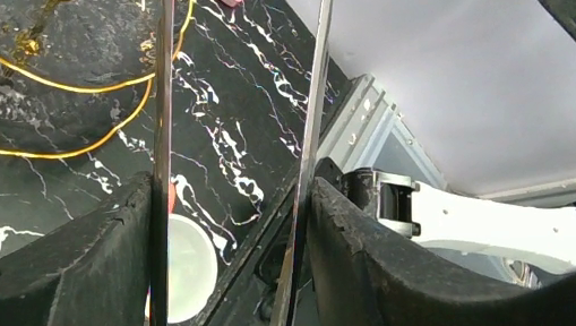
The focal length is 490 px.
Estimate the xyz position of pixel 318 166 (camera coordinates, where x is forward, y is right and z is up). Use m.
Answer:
(0.655, 0.039, -0.004)

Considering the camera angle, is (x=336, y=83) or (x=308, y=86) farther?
(x=336, y=83)

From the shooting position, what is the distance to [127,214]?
10.6 centimetres

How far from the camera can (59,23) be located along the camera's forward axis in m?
0.328

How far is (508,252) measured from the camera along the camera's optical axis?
0.539m

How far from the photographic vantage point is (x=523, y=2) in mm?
605

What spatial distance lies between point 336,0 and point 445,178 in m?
0.363

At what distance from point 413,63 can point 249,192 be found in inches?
12.97

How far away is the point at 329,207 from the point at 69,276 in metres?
0.062

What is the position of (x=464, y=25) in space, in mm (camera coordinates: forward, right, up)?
(656, 231, 181)

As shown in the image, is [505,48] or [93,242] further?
[505,48]

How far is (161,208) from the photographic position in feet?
0.436

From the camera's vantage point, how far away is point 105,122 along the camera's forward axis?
18.56 inches

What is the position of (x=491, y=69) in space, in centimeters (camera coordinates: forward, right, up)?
(68.7, 27.5, 12.8)

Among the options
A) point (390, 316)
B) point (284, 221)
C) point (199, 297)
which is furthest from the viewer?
point (284, 221)

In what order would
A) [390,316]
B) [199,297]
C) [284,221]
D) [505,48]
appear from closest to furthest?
[390,316] < [199,297] < [284,221] < [505,48]

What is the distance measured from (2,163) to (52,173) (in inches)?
1.69

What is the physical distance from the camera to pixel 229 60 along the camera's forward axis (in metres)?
0.602

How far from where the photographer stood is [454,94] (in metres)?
0.740

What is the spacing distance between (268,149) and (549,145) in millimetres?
417

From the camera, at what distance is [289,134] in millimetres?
640

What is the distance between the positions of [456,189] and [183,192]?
0.538 m

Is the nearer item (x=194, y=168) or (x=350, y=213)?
(x=350, y=213)
